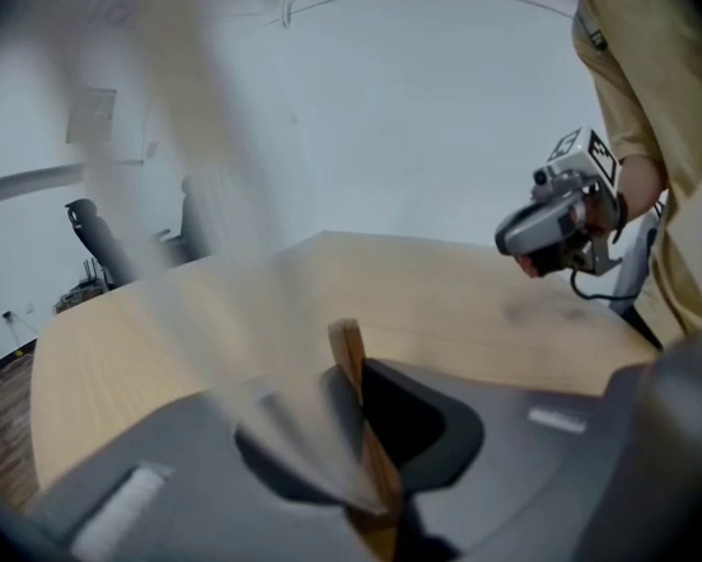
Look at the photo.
### Compare the point at x=244, y=219 with the point at x=417, y=102: which one is closer to the camera?
The point at x=417, y=102

### Find the distance between the point at x=478, y=173 and the point at x=244, y=219. Round it.
124 centimetres

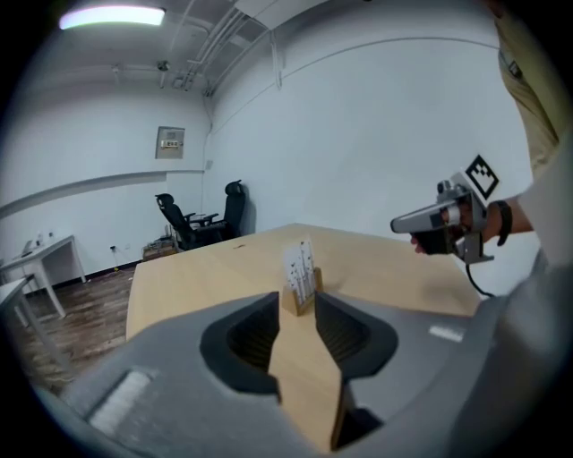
### Compare the point at x=243, y=229 with the point at x=371, y=256: which one is closer to the camera?
The point at x=371, y=256

### Find the distance between the point at x=281, y=283 and the point at x=213, y=181. Round it.
211 centimetres

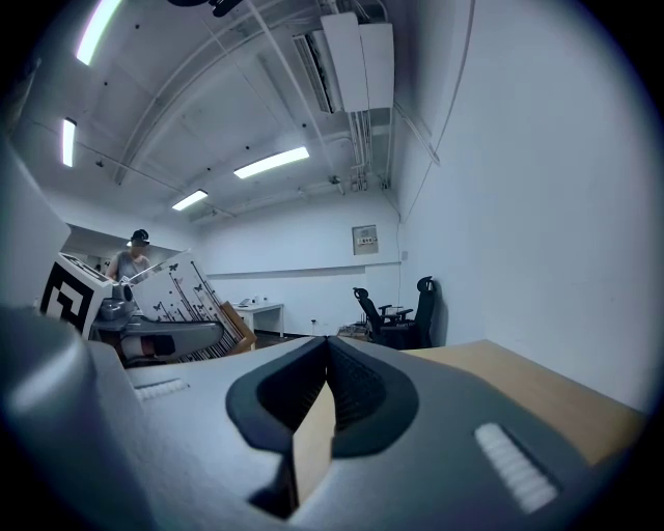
### Compare the point at x=312, y=232 with the point at x=340, y=164: which one is closer to the camera?
The point at x=340, y=164

### Find the distance between the point at x=394, y=267 and the point at x=270, y=196. Round it.
266 centimetres

